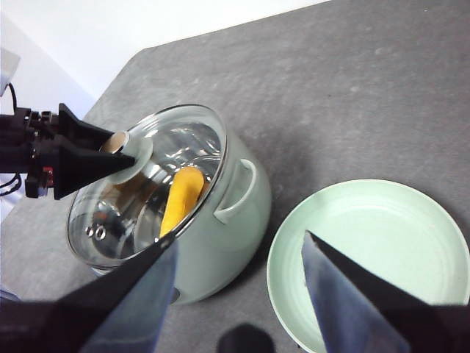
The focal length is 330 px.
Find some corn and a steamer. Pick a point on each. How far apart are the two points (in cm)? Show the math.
Corn: at (183, 196), depth ≈ 44.4 cm
Steamer: at (236, 221), depth ≈ 36.6 cm
Gap across the image ≈ 7.6 cm
Depth gap = 44.4 − 36.6 = 7.8 cm
Total distance = √(gap across the image² + depth gap²) = √(7.6² + 7.8²) = 10.9 cm
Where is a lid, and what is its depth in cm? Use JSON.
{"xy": [176, 140], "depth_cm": 50.8}
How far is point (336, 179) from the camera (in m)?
0.44
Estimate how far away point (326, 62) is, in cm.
59.3
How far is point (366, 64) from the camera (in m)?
0.54
